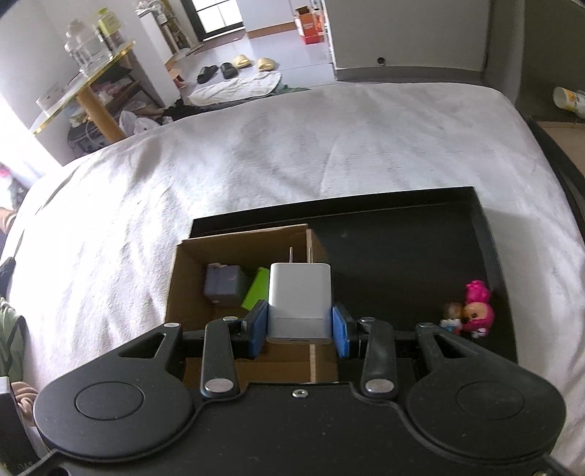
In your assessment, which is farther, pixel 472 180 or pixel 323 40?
pixel 323 40

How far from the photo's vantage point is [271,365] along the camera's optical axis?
0.275 metres

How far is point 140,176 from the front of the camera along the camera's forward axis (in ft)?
1.806

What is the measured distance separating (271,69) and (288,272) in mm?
1822

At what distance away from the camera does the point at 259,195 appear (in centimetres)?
42.4

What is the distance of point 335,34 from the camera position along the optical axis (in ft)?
3.593

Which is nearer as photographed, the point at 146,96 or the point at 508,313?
the point at 508,313

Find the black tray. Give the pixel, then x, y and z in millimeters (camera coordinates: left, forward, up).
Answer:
(402, 234), at (-130, 330, 11)

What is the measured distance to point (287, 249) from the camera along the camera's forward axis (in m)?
0.283

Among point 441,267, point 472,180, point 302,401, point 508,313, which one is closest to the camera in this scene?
point 302,401

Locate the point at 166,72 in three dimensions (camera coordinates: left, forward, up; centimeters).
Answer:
(90.0, 141.6, 115.1)

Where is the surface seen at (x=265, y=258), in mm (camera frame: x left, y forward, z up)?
(39, 300, -17)

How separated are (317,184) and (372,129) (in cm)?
15.8

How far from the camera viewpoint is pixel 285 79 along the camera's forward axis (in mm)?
1444

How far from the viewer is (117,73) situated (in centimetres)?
104.4

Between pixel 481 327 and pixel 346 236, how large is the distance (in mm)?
201

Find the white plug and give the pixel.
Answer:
[299,298]

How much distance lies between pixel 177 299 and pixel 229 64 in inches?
76.95

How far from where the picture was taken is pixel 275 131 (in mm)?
498
